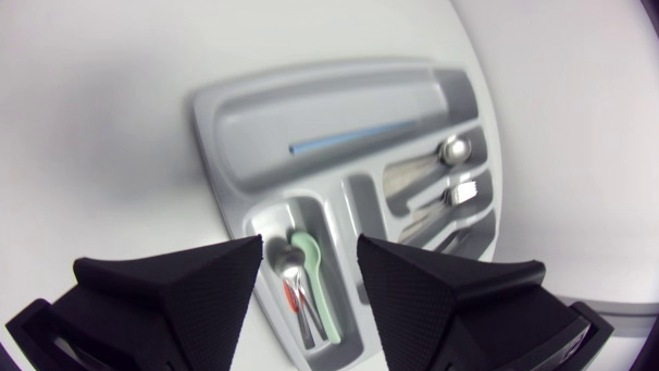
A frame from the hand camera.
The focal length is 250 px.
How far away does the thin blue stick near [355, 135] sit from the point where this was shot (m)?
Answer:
around 0.248 m
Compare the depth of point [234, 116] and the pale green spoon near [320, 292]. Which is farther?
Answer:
the pale green spoon near [320, 292]
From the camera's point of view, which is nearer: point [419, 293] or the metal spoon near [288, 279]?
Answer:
point [419, 293]
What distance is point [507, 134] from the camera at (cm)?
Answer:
around 49.9 cm
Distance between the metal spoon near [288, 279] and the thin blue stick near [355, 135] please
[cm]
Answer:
around 15.3 cm
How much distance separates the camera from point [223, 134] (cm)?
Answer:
around 18.0 cm
